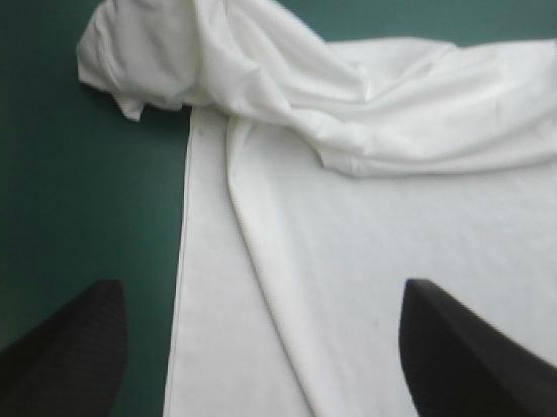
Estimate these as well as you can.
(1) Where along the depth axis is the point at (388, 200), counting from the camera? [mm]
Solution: 424
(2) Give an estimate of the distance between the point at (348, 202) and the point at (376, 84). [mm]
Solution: 117
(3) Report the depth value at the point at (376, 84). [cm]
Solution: 45.1
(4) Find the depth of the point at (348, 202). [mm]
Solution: 417
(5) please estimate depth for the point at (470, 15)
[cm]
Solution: 48.7
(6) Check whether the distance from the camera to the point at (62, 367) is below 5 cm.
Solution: No
